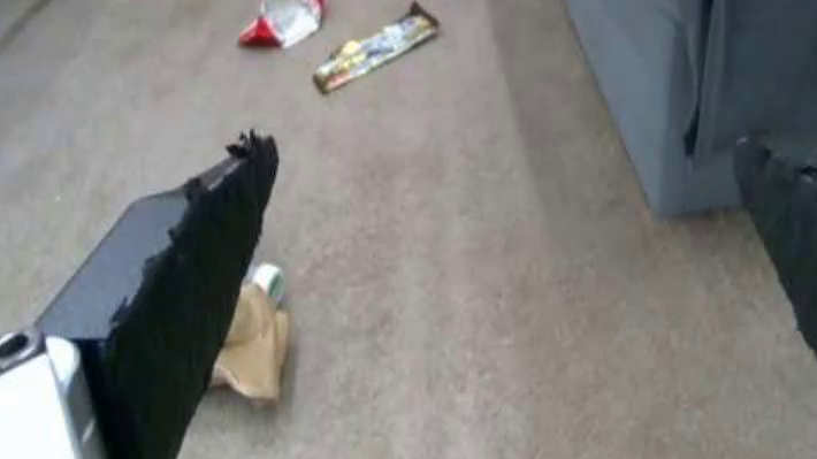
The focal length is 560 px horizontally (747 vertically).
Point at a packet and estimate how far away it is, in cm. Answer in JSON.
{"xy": [282, 16], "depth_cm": 96.6}
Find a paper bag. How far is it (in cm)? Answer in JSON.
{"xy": [251, 343], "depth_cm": 49.4}
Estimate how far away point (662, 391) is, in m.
0.468
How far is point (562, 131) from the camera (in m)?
0.712
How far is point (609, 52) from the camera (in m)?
0.670
